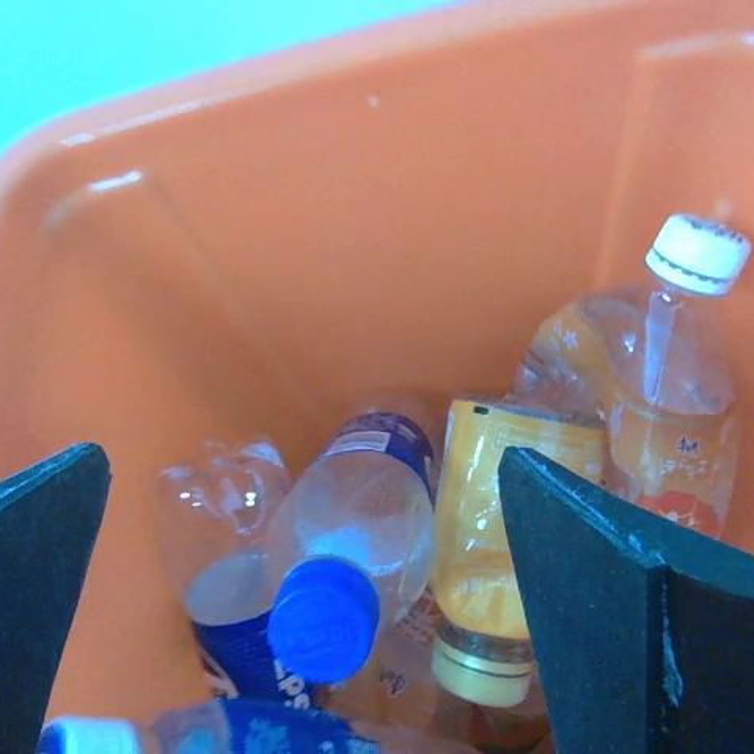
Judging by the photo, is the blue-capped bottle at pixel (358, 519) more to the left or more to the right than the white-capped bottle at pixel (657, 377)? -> Left
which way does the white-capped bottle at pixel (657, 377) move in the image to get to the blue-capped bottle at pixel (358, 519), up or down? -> Down
